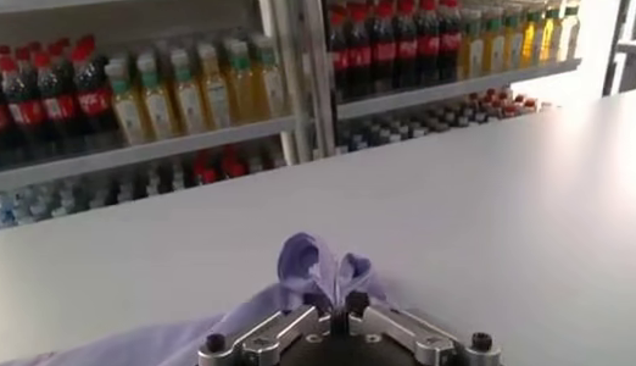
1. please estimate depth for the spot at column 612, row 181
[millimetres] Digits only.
455
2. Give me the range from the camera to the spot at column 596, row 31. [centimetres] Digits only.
214.6
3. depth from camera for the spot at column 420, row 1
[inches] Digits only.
46.6
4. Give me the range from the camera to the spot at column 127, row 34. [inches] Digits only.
47.5
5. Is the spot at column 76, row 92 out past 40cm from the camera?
Yes
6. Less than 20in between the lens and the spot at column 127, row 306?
Yes
